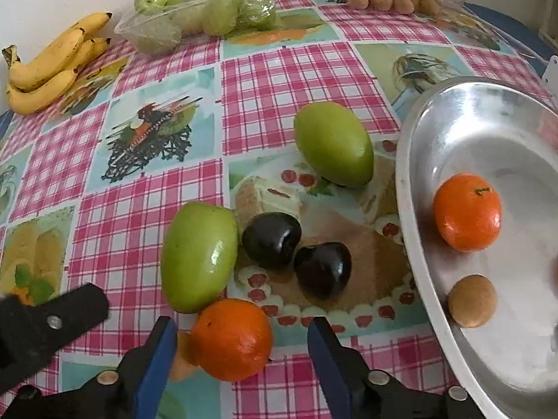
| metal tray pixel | column 418, row 255 |
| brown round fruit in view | yep |
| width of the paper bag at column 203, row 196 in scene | paper bag not visible |
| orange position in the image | column 233, row 339 |
